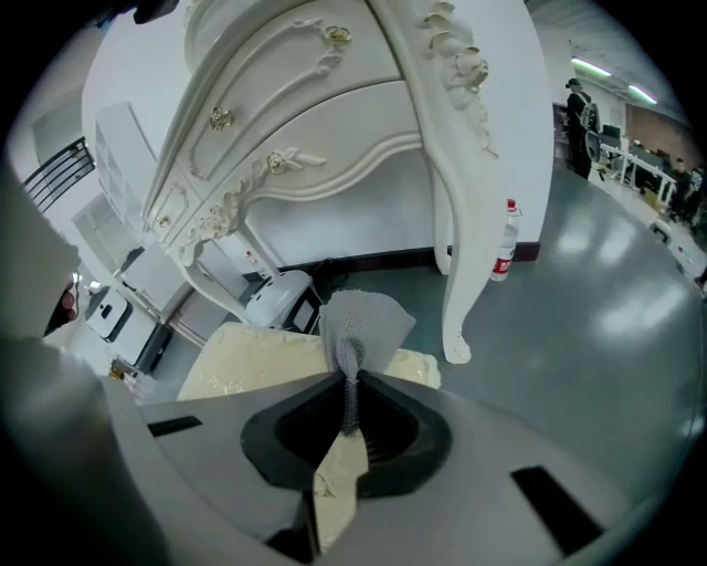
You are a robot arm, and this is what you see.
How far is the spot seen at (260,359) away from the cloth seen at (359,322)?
Roughly 126 millimetres.
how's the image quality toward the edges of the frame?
It's heavily fisheye-distorted, with dark, blurry edges.
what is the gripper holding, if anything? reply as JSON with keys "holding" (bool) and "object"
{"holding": true, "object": "grey cloth"}
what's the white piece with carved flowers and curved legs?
an ornate dressing table or desk
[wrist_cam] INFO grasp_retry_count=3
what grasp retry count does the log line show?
The log shows a grasp retry count of 3.
